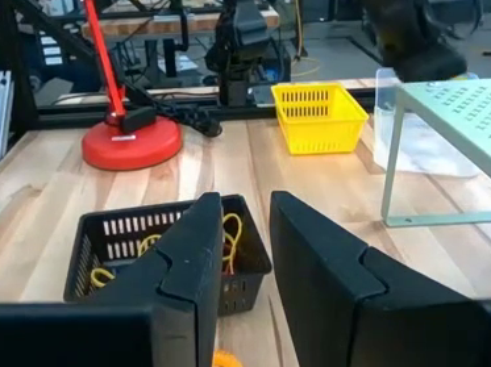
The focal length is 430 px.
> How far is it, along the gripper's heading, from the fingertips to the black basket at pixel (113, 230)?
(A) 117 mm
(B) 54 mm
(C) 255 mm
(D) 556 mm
C
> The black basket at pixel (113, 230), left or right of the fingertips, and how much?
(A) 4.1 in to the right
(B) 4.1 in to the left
B
